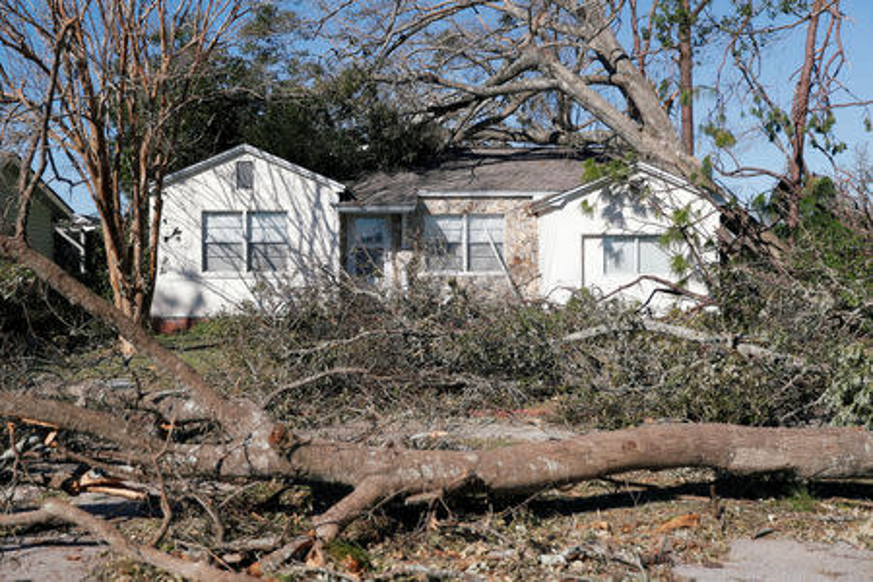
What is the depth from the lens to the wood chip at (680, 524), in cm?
471.1
